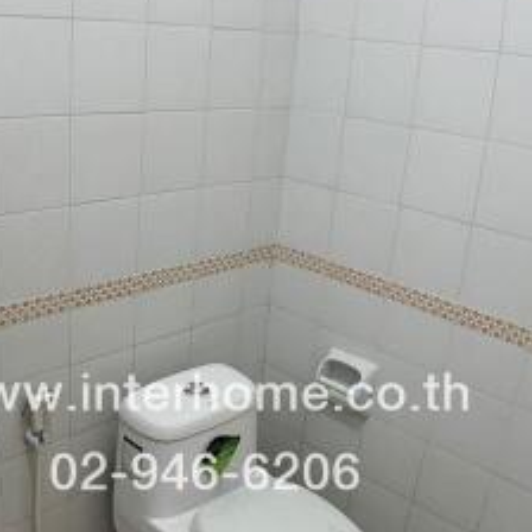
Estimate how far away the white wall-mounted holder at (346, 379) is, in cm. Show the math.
Edge pixels: (316, 369), (373, 391)
Real span ~ 16.6 cm
Apparent span = sqrt((373 - 316)**2 + (391 - 369)**2) = 61 px
Focal length ~ 770 px
Distance from the camera = focal length * real span / apparent span = 770 * 16.6 / 61 = 209.5 cm
